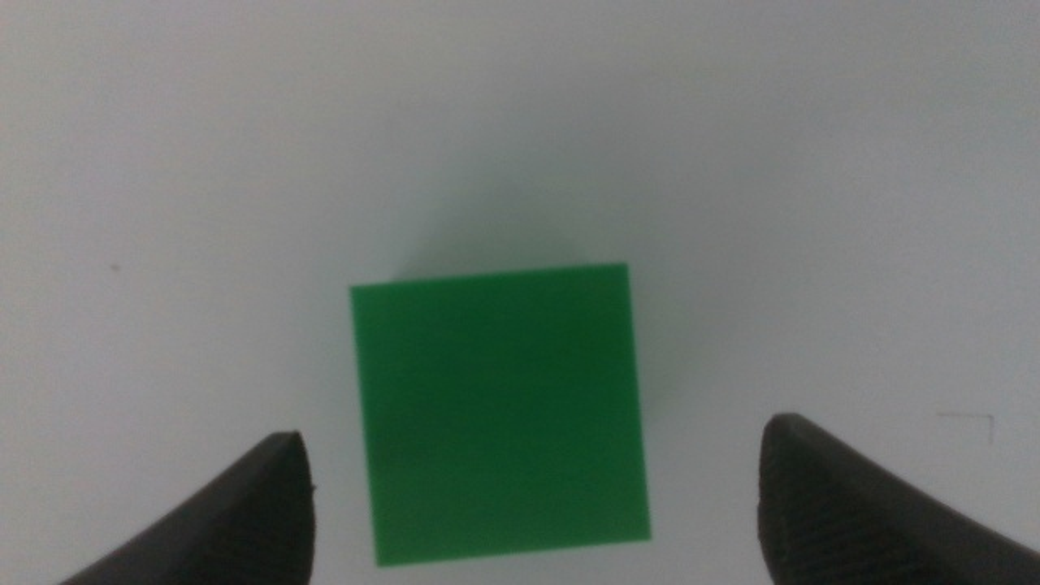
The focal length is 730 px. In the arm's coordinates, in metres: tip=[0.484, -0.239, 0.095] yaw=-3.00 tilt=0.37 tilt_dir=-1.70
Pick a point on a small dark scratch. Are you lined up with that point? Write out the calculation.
Small dark scratch: at (951, 413)
Spot straight below the gripper: (523, 439)
Offset right in the picture: about 0.112 m
Offset up in the picture: about -0.004 m
Picture right, in the arm's axes = (cos(yaw), sin(yaw)) = (cos(-3.00), sin(-3.00)) = (-0.990, -0.141)
Picture up, in the arm's axes = (-sin(yaw), cos(yaw)) = (0.141, -0.990)
Move = offset right * picture right + offset up * picture up = 0.112 * (-0.990, -0.141) + (-0.004) * (0.141, -0.990) = (-0.111, -0.012) m
Goal = tip + move = (0.484, -0.239) + (-0.111, -0.012) = (0.373, -0.251) m
Distance to move = sqrt((-0.111)^2 + (-0.012)^2) = 0.112 m
Lined up (within 0.02 m)? 0.112 >= 0.02, so no
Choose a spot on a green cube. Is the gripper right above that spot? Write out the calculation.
Green cube: at (496, 351)
Spot straight below the gripper: (523, 439)
Offset right in the picture: about -0.005 m
Offset up in the picture: about 0.019 m
Picture right, in the arm's axes = (cos(yaw), sin(yaw)) = (cos(-3.00), sin(-3.00)) = (-0.990, -0.141)
Picture up, in the arm's axes = (-sin(yaw), cos(yaw)) = (0.141, -0.990)
Move = offset right * picture right + offset up * picture up = -0.005 * (-0.990, -0.141) + 0.019 * (0.141, -0.990) = (0.008, -0.018) m
Goal = tip + move = (0.484, -0.239) + (0.008, -0.018) = (0.492, -0.257) m
Distance to move = sqrt(0.008^2 + (-0.018)^2) = 0.01970 m
Lined up (within 0.02 m)? 0.01970 < 0.02, so yes
